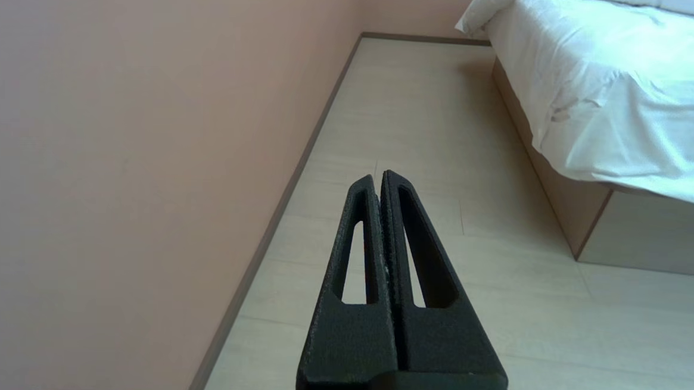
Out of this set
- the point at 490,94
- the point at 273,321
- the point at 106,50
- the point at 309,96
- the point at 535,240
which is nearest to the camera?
the point at 106,50

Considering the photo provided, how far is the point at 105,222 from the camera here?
44.4cm

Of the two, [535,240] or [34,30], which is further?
[535,240]

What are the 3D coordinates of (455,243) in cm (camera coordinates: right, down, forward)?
(31.4, 14.0, 112.9)

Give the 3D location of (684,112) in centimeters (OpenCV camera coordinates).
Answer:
(66.2, -16.2, 76.5)

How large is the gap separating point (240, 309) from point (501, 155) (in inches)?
45.25

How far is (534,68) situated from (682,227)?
0.543 meters

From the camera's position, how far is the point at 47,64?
0.347m

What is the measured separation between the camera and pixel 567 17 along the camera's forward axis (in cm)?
103.8

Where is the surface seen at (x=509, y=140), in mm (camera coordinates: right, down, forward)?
(684, -230, 1647)

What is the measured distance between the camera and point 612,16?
3.269 ft

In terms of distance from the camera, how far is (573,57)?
0.850 m

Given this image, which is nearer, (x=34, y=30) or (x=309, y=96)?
(x=34, y=30)

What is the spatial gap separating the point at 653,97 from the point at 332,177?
923mm

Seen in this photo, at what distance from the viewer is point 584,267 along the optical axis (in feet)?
3.469

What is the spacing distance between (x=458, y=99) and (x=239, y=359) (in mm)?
1648

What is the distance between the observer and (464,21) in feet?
5.921

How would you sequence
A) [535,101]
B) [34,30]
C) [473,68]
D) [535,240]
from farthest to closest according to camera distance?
[473,68]
[535,240]
[535,101]
[34,30]

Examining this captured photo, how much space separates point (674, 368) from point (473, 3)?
1478 mm

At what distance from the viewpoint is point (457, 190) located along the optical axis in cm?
134.3

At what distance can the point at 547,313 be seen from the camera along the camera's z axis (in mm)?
934

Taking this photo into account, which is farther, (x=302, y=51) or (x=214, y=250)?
(x=302, y=51)

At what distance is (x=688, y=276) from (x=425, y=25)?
93.22 inches
